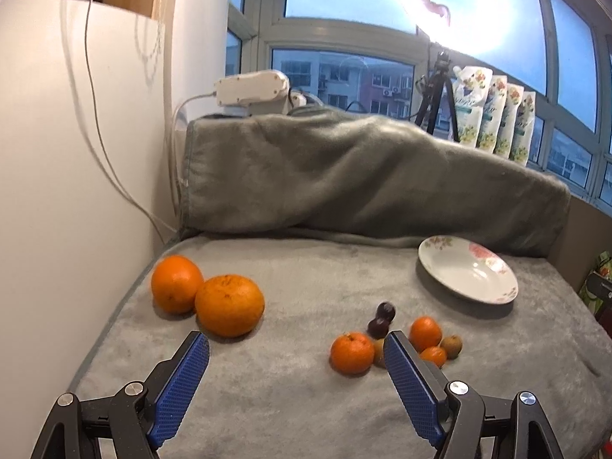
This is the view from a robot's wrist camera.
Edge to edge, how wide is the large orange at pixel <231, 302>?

About 72 mm.

